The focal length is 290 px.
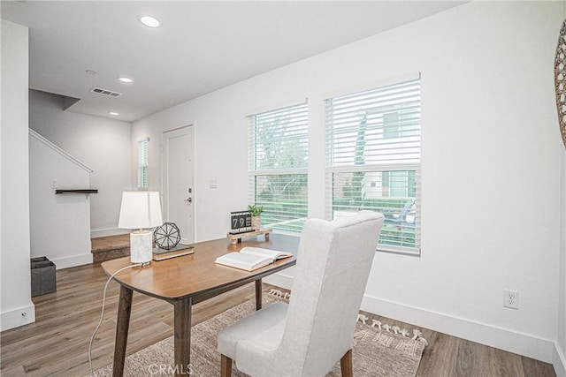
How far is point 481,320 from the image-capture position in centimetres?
205

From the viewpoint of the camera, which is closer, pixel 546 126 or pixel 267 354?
pixel 267 354

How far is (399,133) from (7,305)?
3521 mm

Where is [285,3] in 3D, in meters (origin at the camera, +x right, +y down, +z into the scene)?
(0.02, -1.37, 2.12)

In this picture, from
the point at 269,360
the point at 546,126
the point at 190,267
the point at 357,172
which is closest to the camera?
the point at 269,360

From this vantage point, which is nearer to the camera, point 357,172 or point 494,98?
point 494,98

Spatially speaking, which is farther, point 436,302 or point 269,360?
point 436,302

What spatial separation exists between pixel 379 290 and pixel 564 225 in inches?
53.5

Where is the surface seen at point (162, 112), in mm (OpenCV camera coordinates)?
(-2169, -1367, 5164)

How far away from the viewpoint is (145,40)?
2.63 metres

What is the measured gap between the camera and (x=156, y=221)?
59.5 inches

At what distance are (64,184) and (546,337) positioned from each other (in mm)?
5249

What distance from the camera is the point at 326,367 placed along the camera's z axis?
1215 millimetres

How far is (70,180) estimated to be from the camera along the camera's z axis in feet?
13.1

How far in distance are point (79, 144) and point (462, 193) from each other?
20.2ft

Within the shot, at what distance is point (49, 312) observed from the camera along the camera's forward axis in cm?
258

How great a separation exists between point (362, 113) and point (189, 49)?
1.79 metres

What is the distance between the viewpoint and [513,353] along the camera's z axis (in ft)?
6.29

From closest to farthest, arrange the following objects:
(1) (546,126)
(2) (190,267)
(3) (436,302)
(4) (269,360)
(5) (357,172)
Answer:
1. (4) (269,360)
2. (2) (190,267)
3. (1) (546,126)
4. (3) (436,302)
5. (5) (357,172)

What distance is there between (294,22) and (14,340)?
3.26 m

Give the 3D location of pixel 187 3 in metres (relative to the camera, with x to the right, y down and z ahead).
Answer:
(-0.71, -1.36, 2.12)

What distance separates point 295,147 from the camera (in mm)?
3188

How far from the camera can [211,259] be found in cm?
167
